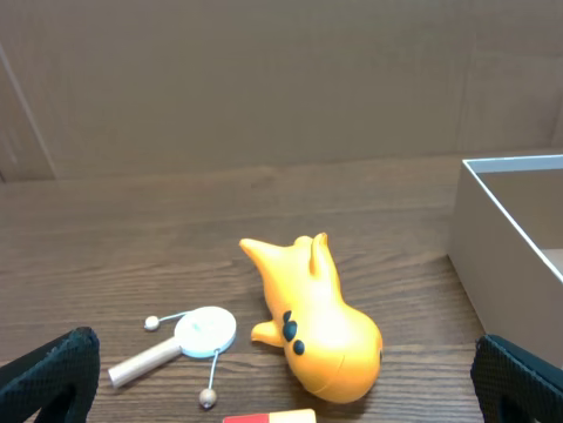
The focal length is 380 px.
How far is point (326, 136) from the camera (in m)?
0.588
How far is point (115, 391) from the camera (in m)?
0.279
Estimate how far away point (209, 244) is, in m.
0.436
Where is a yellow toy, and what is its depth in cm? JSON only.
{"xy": [326, 334], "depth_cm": 23.6}
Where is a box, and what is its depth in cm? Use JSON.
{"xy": [550, 213], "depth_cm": 35.2}
